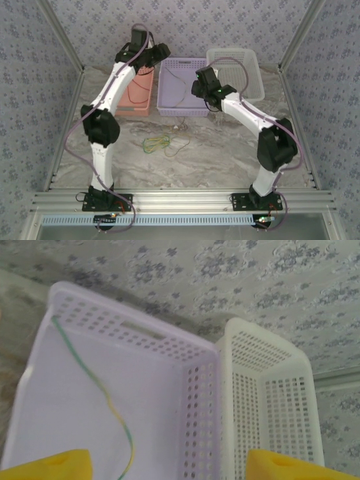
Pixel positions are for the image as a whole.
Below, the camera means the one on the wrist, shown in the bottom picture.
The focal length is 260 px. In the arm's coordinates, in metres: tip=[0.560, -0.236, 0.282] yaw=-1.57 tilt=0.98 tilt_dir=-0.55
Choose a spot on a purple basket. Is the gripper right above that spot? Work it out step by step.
Purple basket: pixel (204, 405)
Where the gripper would land: (27, 459)
Offset right in the image ≈ 0.224 m
Offset up in the image ≈ 0.078 m
Image right, in the arm's axes = (cos(yaw), sin(yaw)) = (cos(-1.57), sin(-1.57)) = (0.001, -1.000)
Image up, in the arm's axes = (-sin(yaw), cos(yaw)) = (1.000, 0.001)
Move = offset right · image right + offset up · image up = 0.224 · (0.001, -1.000) + 0.078 · (1.000, 0.001) = (0.078, -0.224) m
Goal = tip + move = (0.560, -0.236) + (0.078, -0.224) = (0.638, -0.460) m
Distance to move = √(0.078² + (-0.224)²) = 0.237 m
Lined up (within 0.02 m)? 0.237 ≥ 0.02, so no
